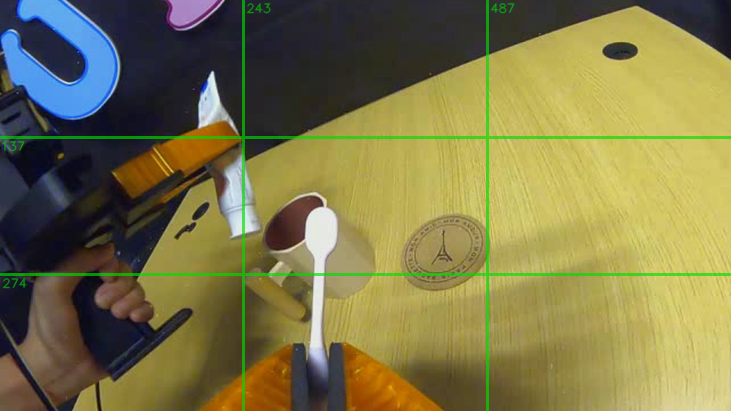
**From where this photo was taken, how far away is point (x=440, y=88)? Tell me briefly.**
Point (x=440, y=88) appears at a camera distance of 56.9 centimeters.

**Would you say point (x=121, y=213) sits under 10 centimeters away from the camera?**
no

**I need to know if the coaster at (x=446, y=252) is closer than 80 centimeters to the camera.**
yes

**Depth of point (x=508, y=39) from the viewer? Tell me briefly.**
By my estimate, point (x=508, y=39) is 52.3 centimeters from the camera.

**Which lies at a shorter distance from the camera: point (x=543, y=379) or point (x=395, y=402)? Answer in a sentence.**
Comparing point (x=543, y=379) and point (x=395, y=402), the smaller distance from the camera belongs to point (x=395, y=402).

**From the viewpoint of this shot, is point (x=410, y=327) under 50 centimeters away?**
yes

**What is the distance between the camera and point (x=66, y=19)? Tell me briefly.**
The camera sees point (x=66, y=19) at a depth of 38.3 centimeters.

